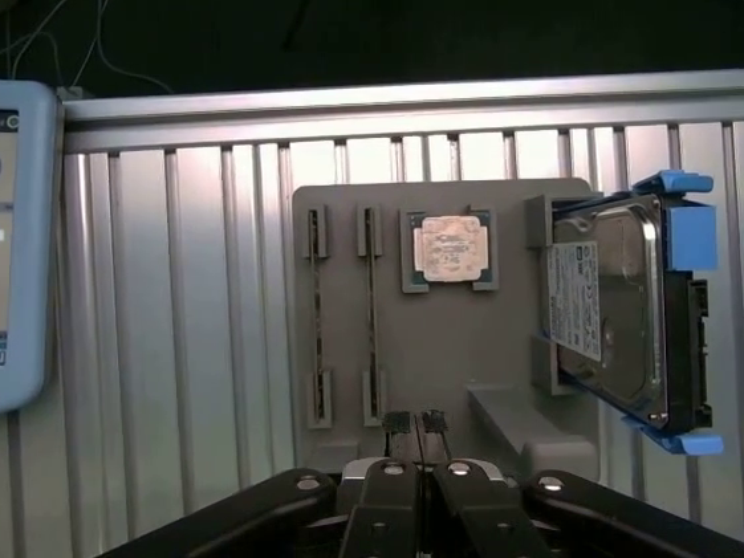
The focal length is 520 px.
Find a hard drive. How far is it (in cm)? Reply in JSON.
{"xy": [626, 322], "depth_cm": 23.8}
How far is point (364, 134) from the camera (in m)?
0.37
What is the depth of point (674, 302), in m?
0.21
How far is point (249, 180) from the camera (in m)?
0.37
